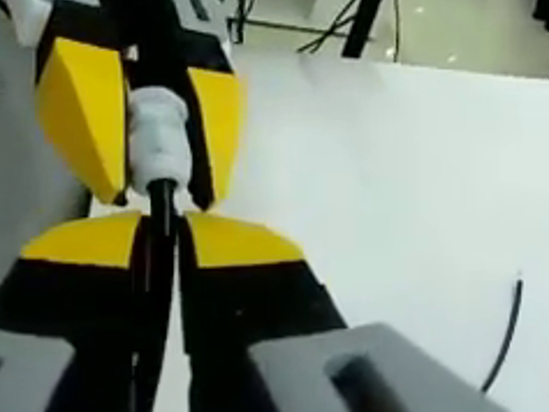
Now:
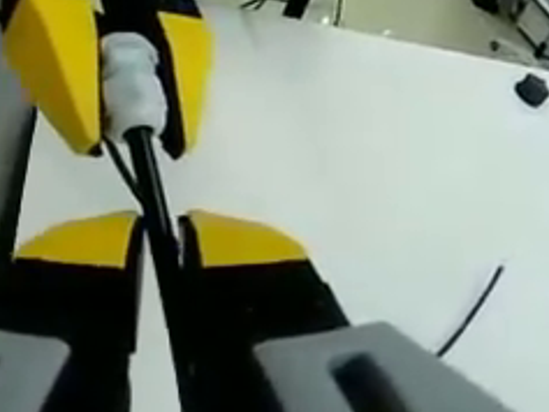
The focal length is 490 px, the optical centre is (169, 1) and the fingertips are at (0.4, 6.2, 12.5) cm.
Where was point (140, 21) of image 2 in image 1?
[170, 77]
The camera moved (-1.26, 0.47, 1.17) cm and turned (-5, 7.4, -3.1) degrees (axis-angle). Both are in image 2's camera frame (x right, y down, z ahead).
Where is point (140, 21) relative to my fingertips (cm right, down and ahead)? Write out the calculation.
In image 1: (170, 77)
Lens distortion: small
Corrected for the turn = (170, 77) rotated by (5, -7.4, 3.1) degrees = (104, 32)
Shift in x = 104 - 140 = -36 px
Pixels from centre = 104 - 169 = -65 px
Depth = (focal length * move right - pixels from centre * move ahead) / shift = (490 * (-1.26) - (-65) * 1.17) / (-36) = (-617.4 - (-76.05)) / (-36) = -541.35 / (-36) = 15.0 cm
Right of the camera = (x - centre x) * depth / focal length = (140 - 169) * 15.0 / 490 = -0.9 cm
Down from the camera = (y - centre y) * depth / focal length = (21 - 1) * 15.0 / 490 = 0.6 cm
Offset = (right, down, depth) - fingertips = (-0.9, 0.6, 15.0) - (0.4, 6.2, 12.5) = (-1.3, -5.6, 2.5) cm
Is that point where the fingertips would close? no
